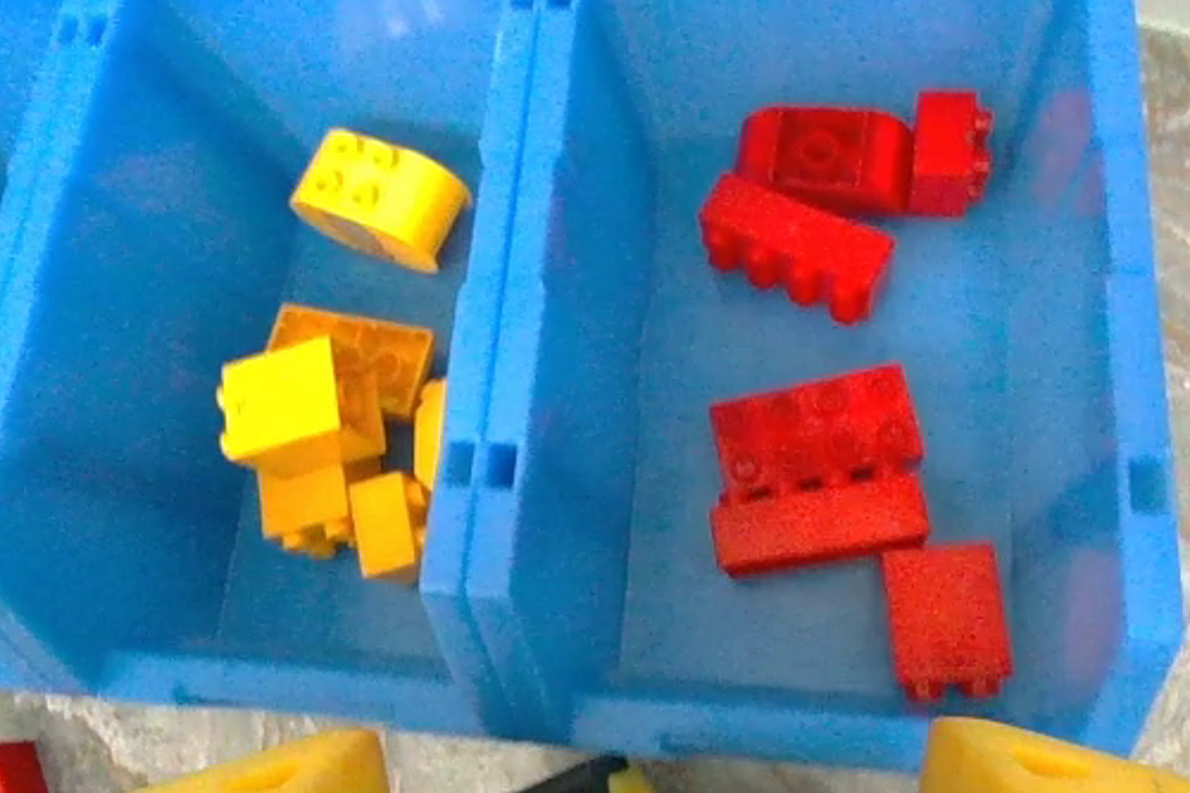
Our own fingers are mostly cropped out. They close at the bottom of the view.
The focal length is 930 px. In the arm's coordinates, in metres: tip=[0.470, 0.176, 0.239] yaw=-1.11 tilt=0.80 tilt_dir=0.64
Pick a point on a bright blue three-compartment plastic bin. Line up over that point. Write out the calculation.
Bright blue three-compartment plastic bin: pixel (105, 108)
Where the gripper would land: (768, 752)
Gap right in the picture ≈ -0.188 m
Gap up in the picture ≈ 0.190 m
Picture right, in the arm's axes = (cos(yaw), sin(yaw)) = (cos(-1.11), sin(-1.11)) = (0.445, -0.896)
Picture up, in the arm's axes = (-sin(yaw), cos(yaw)) = (0.896, 0.445)
Move = gap right * picture right + gap up * picture up = -0.188 * (0.445, -0.896) + 0.190 * (0.896, 0.445) = (0.087, 0.253) m
New position = tip + move = (0.470, 0.176) + (0.087, 0.253) = (0.557, 0.429) m
Distance to move = sqrt(0.087^2 + 0.253^2) = 0.268 m
Already lined up (within 0.02 m)? 0.268 >= 0.02, so no
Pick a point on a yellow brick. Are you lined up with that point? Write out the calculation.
Yellow brick: pixel (374, 196)
Where the gripper would land: (768, 752)
Gap right in the picture ≈ -0.129 m
Gap up in the picture ≈ 0.190 m
Picture right, in the arm's axes = (cos(yaw), sin(yaw)) = (cos(-1.11), sin(-1.11)) = (0.445, -0.896)
Picture up, in the arm's axes = (-sin(yaw), cos(yaw)) = (0.896, 0.445)
Move = gap right * picture right + gap up * picture up = -0.129 * (0.445, -0.896) + 0.190 * (0.896, 0.445) = (0.113, 0.200) m
New position = tip + move = (0.470, 0.176) + (0.113, 0.200) = (0.583, 0.376) m
Distance to move = sqrt(0.113^2 + 0.200^2) = 0.230 m
Lined up (within 0.02 m)? 0.230 >= 0.02, so no
